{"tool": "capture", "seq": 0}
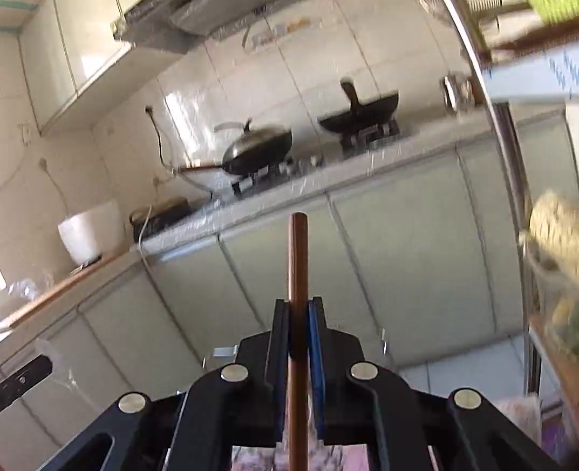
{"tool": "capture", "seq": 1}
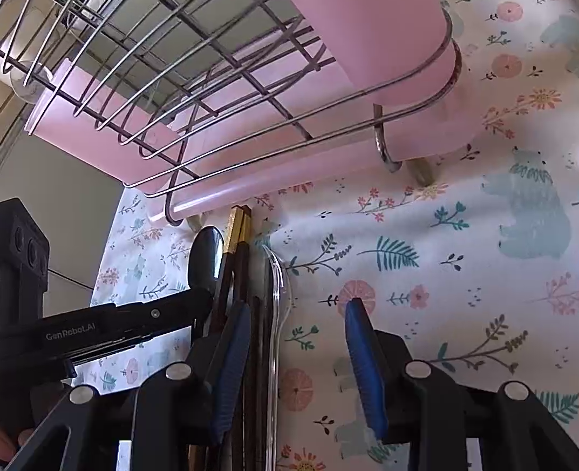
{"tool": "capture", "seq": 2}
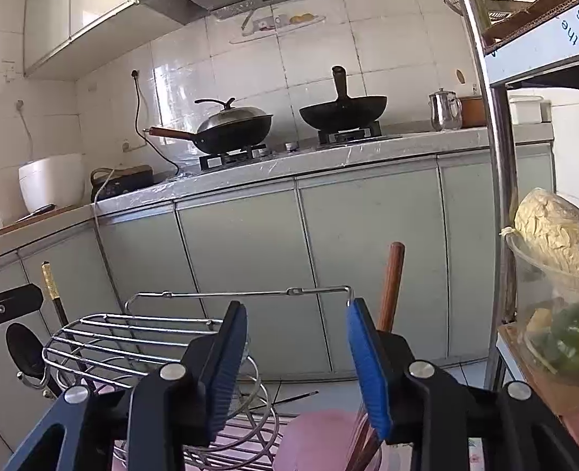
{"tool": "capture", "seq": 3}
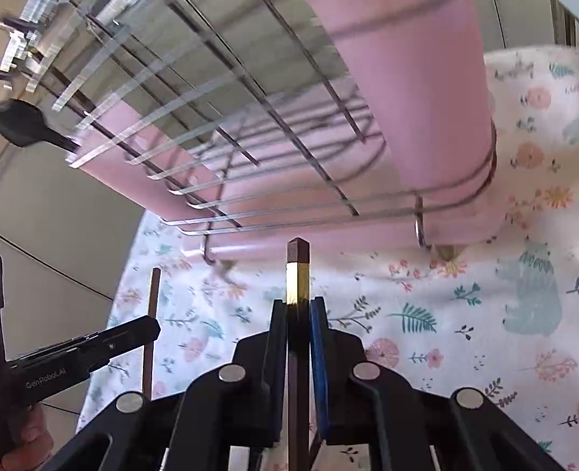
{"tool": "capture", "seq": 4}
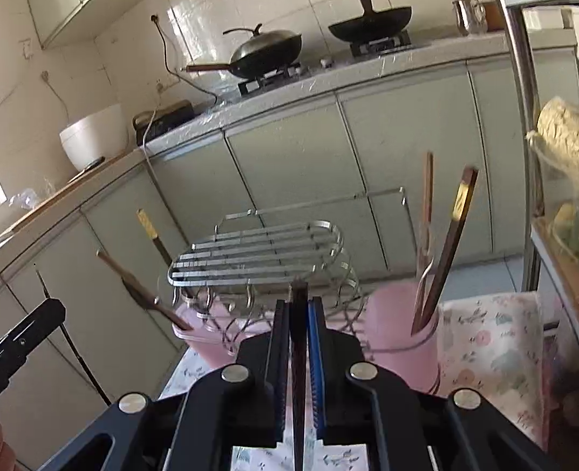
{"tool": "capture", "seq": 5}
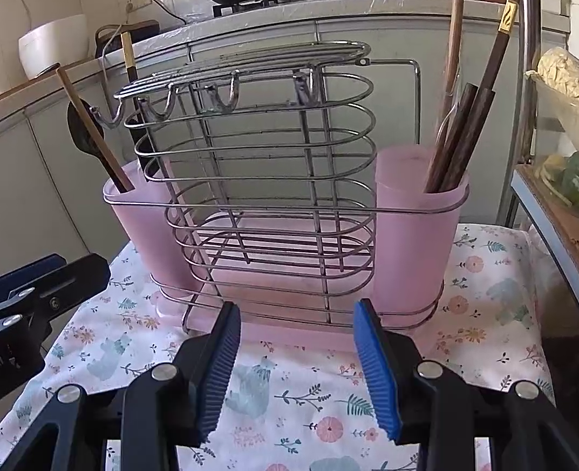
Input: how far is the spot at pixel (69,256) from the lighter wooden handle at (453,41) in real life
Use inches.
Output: 43.4 inches.
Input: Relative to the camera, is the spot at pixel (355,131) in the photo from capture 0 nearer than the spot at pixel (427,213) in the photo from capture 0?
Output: No.
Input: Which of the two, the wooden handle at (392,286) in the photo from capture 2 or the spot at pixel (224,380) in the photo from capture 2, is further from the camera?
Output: The wooden handle at (392,286) in the photo from capture 2.
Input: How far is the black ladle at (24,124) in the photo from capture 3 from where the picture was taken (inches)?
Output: 7.4 inches.
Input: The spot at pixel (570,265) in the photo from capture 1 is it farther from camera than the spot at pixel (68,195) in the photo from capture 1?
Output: No.
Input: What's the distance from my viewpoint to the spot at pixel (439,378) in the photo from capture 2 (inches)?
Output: 3.0 inches.
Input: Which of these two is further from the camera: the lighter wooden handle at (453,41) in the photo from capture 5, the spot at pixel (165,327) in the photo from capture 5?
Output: The spot at pixel (165,327) in the photo from capture 5.
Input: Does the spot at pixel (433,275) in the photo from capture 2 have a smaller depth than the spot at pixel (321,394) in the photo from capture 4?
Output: No.
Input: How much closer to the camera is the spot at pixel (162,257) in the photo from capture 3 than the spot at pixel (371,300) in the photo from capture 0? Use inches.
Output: 26.5 inches.
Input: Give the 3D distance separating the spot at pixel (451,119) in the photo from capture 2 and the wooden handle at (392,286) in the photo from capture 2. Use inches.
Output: 43.1 inches.
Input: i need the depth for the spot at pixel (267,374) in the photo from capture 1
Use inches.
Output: 6.8 inches.
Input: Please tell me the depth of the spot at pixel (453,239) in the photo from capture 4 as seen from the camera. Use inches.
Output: 8.1 inches.
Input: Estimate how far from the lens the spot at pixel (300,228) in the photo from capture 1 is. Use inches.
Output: 8.0 inches.
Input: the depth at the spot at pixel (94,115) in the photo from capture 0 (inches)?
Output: 62.0 inches.
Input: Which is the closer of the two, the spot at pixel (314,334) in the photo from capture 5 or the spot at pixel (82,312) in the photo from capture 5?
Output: The spot at pixel (314,334) in the photo from capture 5.
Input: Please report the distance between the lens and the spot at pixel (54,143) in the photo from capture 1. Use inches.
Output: 7.7 inches.
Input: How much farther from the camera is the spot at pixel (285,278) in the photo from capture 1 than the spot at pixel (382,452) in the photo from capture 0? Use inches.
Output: 5.6 inches.
